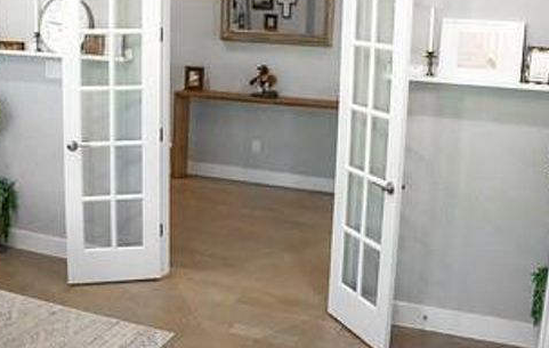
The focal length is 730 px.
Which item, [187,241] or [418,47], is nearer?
[418,47]

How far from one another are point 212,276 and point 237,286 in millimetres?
229

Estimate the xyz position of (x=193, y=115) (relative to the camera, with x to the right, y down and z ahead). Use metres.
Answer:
(-0.83, -0.59, 7.39)

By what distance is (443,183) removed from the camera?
3.99 metres

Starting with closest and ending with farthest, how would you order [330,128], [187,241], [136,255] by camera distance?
[136,255]
[187,241]
[330,128]

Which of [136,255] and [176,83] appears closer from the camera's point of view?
[136,255]

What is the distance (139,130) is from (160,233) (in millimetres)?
670

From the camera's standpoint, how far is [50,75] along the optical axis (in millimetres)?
4722

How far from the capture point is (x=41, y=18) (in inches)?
183

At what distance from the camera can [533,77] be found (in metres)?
3.65

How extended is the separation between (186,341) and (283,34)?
3.74m

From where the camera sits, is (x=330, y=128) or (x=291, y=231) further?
(x=330, y=128)

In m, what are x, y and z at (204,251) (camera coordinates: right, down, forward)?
(-0.50, 0.56, 5.27)

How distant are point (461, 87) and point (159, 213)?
1986 millimetres

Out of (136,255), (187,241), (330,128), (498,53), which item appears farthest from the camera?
(330,128)

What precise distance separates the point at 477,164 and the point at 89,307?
2.31 meters

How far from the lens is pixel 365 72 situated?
3.94 metres

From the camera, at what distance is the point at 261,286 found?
15.4ft

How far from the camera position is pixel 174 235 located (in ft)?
18.3

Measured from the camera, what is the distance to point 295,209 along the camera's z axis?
254 inches

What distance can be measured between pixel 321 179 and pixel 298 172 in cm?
24

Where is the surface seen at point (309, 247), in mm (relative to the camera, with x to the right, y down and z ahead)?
(259, 542, 5506)

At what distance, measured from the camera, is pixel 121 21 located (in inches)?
172
